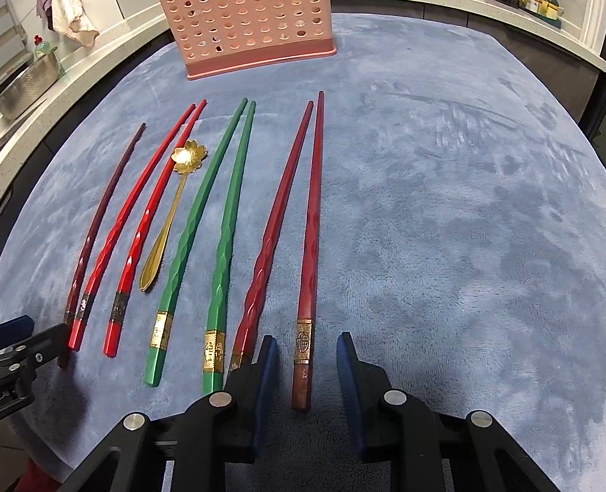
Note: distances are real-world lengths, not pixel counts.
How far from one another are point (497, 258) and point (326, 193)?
0.104 m

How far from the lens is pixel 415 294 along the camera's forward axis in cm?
12.7

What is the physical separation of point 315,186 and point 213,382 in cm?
12.0

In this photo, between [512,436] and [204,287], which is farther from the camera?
[204,287]

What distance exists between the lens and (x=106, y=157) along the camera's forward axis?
0.242 meters

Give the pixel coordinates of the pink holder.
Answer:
(249, 22)

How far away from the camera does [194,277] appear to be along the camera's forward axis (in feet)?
0.490

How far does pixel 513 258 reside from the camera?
12.8 centimetres

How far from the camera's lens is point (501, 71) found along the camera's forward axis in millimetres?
253

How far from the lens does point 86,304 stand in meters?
0.149

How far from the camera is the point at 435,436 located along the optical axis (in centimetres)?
5.3

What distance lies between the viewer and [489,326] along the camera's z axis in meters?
0.112

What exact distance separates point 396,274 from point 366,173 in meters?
0.070

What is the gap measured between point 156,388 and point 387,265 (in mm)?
132

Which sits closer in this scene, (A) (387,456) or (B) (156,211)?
(A) (387,456)

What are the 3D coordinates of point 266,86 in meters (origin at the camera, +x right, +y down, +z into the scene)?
(-0.036, -0.159, 0.252)

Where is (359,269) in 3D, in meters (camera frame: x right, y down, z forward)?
(0.027, 0.011, 0.138)

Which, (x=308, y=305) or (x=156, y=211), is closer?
(x=308, y=305)
